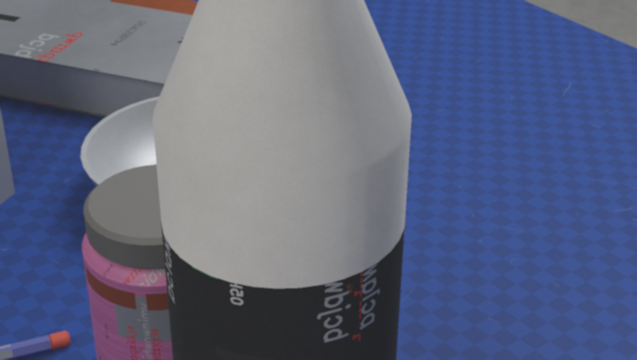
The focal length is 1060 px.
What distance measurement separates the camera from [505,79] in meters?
0.742

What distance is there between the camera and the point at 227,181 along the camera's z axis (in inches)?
11.22

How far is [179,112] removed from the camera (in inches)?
11.52

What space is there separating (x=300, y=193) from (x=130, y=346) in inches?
7.03

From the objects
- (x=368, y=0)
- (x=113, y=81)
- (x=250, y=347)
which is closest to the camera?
(x=250, y=347)

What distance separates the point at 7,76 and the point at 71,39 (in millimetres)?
49

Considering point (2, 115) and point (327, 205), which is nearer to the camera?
point (327, 205)

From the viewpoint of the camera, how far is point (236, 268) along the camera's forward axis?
0.300 m

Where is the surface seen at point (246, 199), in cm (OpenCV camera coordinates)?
(-2.0, 0.5, 28.6)

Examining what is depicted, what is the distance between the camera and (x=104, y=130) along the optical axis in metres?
0.617

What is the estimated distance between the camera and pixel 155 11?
29.68 inches

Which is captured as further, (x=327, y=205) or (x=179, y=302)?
(x=179, y=302)

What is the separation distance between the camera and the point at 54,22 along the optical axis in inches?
29.02

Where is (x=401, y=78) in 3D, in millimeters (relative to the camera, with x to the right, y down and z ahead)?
(58, -71, 742)

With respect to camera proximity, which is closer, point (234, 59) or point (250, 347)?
point (234, 59)

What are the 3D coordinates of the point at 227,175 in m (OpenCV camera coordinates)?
(-0.024, -0.001, 0.284)

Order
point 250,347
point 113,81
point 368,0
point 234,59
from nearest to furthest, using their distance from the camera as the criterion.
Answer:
point 234,59 < point 250,347 < point 113,81 < point 368,0

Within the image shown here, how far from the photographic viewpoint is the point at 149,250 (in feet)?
1.343

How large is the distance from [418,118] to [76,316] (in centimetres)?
27.3

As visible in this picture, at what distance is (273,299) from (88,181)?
1.138ft

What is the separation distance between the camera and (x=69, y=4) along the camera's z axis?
76.4 centimetres

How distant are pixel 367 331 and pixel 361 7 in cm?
9.9

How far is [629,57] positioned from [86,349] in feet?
1.523
